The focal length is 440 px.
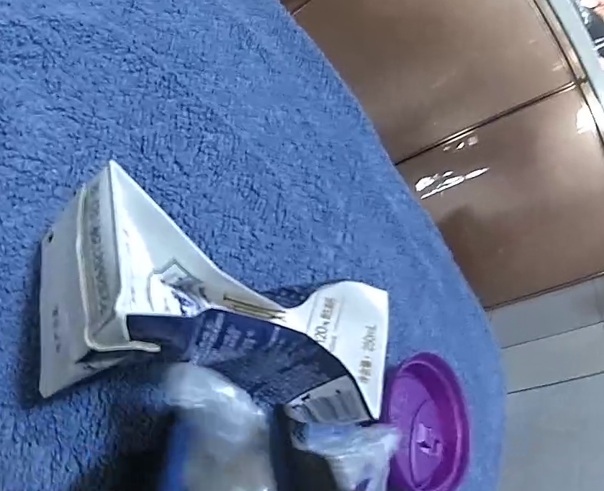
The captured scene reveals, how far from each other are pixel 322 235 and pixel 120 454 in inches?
6.09

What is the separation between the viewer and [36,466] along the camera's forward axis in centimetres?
9.3

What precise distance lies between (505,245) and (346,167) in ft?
2.993

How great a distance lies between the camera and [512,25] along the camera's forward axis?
812 millimetres

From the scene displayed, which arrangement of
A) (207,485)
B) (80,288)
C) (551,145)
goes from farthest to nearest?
1. (551,145)
2. (207,485)
3. (80,288)

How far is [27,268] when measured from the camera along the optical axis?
0.368 ft

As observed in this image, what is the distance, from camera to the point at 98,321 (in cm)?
8.1

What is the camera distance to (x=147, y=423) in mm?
125

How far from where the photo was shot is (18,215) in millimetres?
115

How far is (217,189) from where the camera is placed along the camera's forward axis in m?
0.187

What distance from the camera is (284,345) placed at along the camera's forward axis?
5.59 inches

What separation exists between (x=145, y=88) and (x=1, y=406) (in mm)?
140

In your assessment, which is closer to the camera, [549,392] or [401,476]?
[401,476]

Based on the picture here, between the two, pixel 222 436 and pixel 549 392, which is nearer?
pixel 222 436

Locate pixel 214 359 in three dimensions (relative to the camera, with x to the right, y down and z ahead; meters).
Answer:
(-0.025, 0.033, 0.124)

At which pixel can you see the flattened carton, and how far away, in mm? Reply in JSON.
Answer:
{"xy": [163, 314], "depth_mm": 91}

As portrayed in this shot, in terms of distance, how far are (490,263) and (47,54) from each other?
3.701 feet

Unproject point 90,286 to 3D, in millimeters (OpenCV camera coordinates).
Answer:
(-45, 8, 87)
